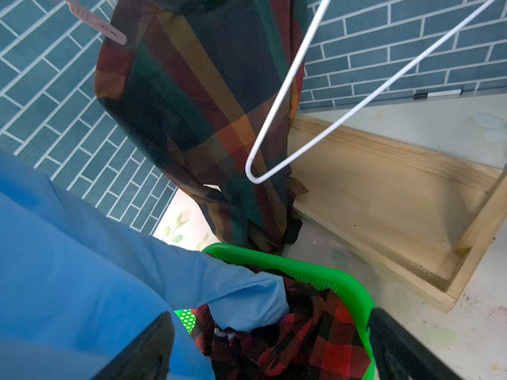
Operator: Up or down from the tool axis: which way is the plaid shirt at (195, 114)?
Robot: up
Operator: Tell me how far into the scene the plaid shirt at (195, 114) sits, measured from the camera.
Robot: 38.6 centimeters
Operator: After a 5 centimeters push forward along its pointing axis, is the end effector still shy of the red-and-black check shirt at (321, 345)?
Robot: yes
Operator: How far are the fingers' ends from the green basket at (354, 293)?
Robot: 28.2 centimeters
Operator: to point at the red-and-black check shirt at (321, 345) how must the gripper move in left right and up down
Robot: right 7.6 centimeters and down 22.1 centimeters
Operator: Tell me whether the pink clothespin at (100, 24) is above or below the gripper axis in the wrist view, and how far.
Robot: up 15.0 centimeters
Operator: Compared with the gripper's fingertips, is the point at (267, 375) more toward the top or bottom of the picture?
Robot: bottom
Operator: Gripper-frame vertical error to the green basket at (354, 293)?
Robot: down 18.2 centimeters
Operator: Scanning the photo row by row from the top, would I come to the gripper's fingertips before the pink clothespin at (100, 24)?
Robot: no
